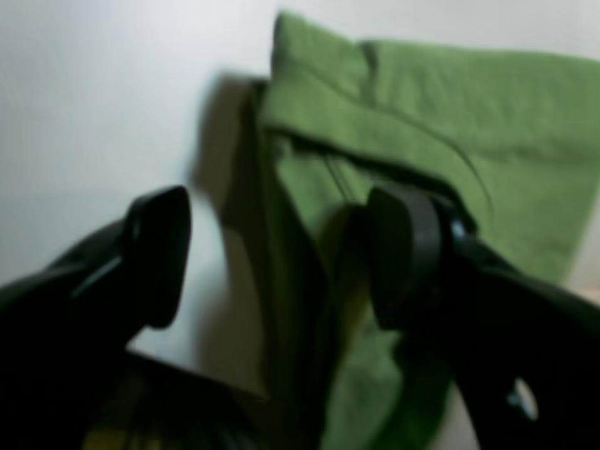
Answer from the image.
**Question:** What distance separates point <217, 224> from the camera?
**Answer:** 13.4 cm.

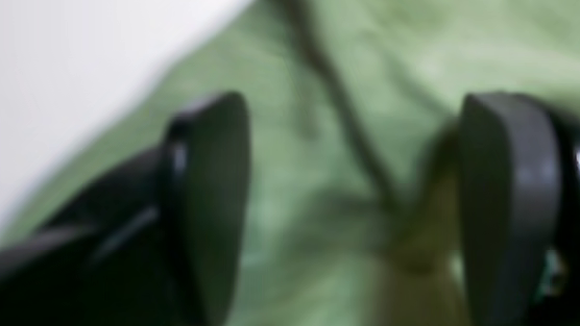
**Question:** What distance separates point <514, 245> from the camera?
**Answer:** 8.1 cm.

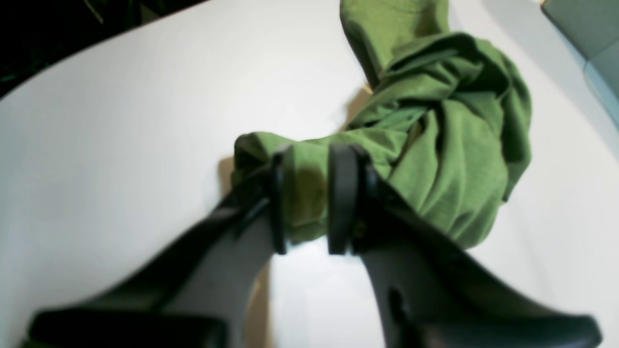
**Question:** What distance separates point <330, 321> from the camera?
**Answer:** 16.5 cm.

